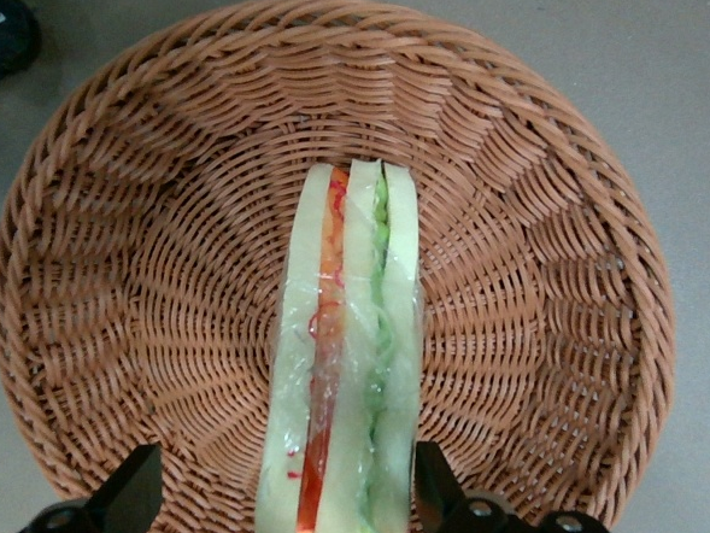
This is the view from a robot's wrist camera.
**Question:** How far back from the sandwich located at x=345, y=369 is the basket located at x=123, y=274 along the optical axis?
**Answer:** 3.6 inches.

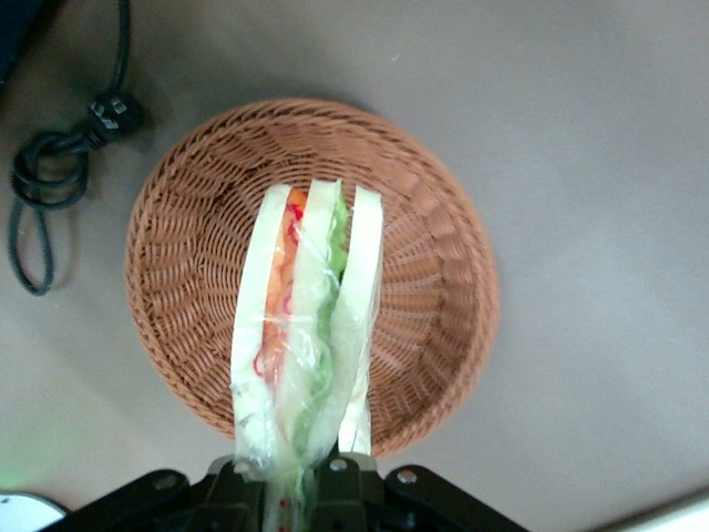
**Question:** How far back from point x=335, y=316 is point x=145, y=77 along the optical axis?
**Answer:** 8.6 inches.

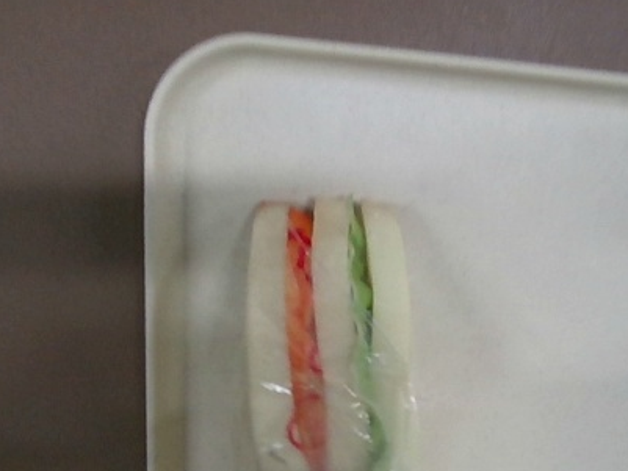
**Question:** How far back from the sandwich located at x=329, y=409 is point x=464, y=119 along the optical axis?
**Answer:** 2.5 inches.

